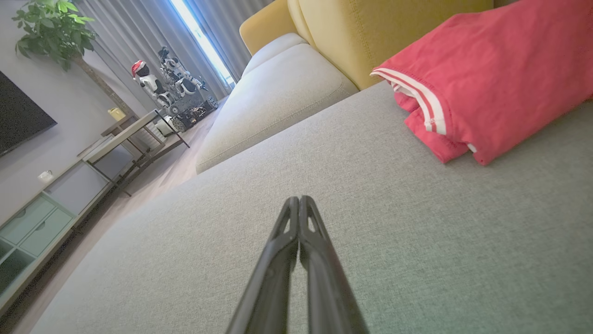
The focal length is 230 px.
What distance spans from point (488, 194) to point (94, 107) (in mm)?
3865

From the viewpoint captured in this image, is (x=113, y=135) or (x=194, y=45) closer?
(x=113, y=135)

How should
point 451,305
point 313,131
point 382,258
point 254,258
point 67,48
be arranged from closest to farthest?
point 451,305
point 382,258
point 254,258
point 313,131
point 67,48

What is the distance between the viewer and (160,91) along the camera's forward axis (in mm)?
3405

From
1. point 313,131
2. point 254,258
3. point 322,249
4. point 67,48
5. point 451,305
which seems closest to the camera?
point 322,249

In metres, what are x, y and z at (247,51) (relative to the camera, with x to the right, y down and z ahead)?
(-0.751, -2.029, 3.446)

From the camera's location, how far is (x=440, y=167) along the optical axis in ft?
0.674

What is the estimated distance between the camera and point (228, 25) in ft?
10.610

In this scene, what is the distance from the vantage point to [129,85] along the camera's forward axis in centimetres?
342.4

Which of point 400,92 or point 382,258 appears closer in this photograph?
point 382,258

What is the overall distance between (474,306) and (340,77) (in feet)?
2.122

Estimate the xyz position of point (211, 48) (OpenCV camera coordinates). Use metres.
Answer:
(-1.287, -2.048, 3.393)

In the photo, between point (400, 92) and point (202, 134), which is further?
point (202, 134)

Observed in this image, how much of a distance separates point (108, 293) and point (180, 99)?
3.549 meters

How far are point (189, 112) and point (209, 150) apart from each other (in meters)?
2.969

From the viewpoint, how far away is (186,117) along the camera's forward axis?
10.690 feet

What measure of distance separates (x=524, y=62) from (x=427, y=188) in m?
0.130

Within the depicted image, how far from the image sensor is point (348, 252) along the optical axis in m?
0.193

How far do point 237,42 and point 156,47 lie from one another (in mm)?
1184

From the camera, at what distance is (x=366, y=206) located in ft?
0.700

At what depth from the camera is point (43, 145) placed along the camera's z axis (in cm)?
211.3

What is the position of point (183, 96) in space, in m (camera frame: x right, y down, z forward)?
(-1.635, -1.280, 3.265)

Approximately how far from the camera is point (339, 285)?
6.2 centimetres
